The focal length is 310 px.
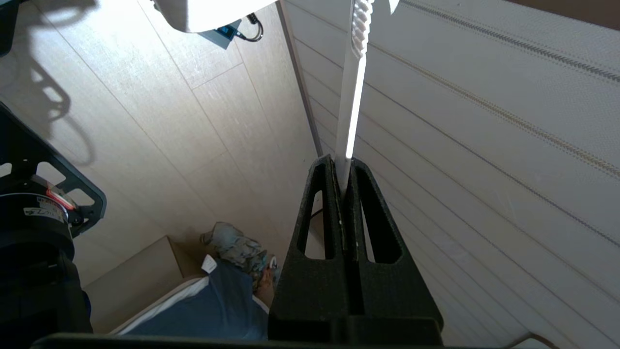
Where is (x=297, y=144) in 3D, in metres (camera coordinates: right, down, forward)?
(-0.062, -0.130, 1.366)

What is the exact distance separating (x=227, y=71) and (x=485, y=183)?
829mm

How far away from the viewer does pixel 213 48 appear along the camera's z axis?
0.97 metres

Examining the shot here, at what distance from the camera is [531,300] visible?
0.78 meters

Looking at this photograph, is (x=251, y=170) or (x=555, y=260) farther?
(x=251, y=170)

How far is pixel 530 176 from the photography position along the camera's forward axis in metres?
0.57

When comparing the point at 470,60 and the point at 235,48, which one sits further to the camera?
the point at 235,48

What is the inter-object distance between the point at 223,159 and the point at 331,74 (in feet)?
1.77

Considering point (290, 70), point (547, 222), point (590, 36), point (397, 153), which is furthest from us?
point (290, 70)

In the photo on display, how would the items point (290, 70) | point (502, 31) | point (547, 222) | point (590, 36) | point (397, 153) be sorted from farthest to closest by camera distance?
1. point (290, 70)
2. point (397, 153)
3. point (547, 222)
4. point (502, 31)
5. point (590, 36)

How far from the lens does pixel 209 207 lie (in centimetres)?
133.6

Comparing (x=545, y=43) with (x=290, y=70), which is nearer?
(x=545, y=43)

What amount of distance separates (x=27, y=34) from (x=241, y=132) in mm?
637

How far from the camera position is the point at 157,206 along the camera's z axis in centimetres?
121.2

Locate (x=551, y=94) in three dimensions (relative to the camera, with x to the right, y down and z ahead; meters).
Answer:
(0.350, -0.116, 0.453)

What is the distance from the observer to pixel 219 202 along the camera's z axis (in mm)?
1348

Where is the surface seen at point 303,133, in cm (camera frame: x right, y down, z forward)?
(-3.6, -17.6, 134.3)

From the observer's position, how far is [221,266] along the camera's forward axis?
1.17 m

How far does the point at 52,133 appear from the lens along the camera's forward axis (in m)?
0.89

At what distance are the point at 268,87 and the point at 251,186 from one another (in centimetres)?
45.7

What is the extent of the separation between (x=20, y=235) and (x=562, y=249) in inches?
32.69

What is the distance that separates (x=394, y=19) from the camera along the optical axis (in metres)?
0.62

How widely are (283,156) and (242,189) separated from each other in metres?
0.23
